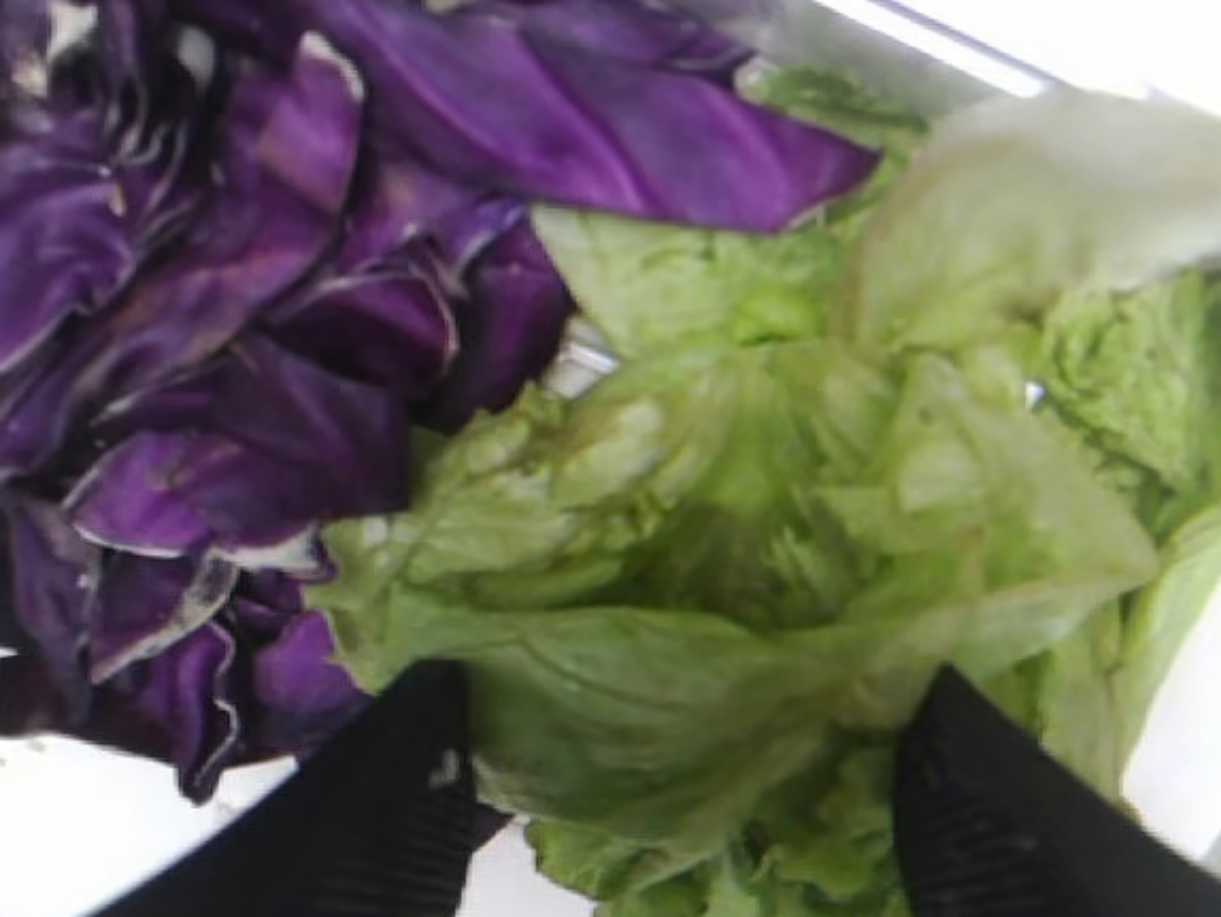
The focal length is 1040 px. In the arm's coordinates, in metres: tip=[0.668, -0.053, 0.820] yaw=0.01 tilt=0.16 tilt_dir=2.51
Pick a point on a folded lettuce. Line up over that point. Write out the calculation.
Folded lettuce: at (788, 532)
Where the gripper would land: (685, 744)
Offset right in the image ≈ 0.010 m
Offset up in the image ≈ 0.020 m
Image right, in the arm's axes = (cos(yaw), sin(yaw)) = (cos(0.01), sin(0.01)) = (1.000, 0.010)
Image up, in the arm's axes = (-sin(yaw), cos(yaw)) = (-0.010, 1.000)
Move = offset right × image right + offset up × image up = 0.010 × (1.000, 0.010) + 0.020 × (-0.010, 1.000) = (0.010, 0.020) m
Target = tip + move = (0.668, -0.053) + (0.010, 0.020) = (0.678, -0.033) m
Length of the move = √(0.010² + 0.020²) = 0.022 m
Already lined up (within 0.02 m)? 0.022 ≥ 0.02, so no
